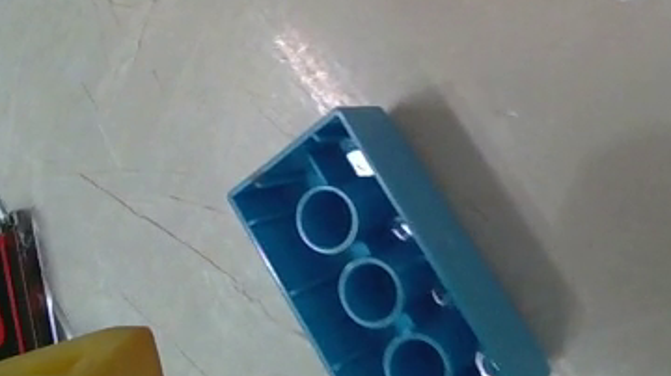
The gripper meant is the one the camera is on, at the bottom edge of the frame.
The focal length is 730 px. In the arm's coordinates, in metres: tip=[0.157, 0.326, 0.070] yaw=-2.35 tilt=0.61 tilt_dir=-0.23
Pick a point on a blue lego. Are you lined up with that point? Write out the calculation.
Blue lego: at (437, 365)
Going straight down, the gripper lands at: (501, 291)
Error right in the picture ≈ -0.012 m
Error up in the picture ≈ -0.015 m
Picture right, in the arm's axes = (cos(yaw), sin(yaw)) = (cos(-2.35), sin(-2.35)) = (-0.703, -0.711)
Picture up, in the arm's axes = (-sin(yaw), cos(yaw)) = (0.711, -0.703)
Move = error right · picture right + error up · picture up = -0.012 · (-0.703, -0.711) + (-0.015) · (0.711, -0.703) = (-0.002, 0.019) m
Goal = tip + move = (0.157, 0.326) + (-0.002, 0.019) = (0.155, 0.345) m
Distance to move = √((-0.002)² + 0.019²) = 0.019 m
Lined up (within 0.02 m)? 0.019 < 0.02, so yes
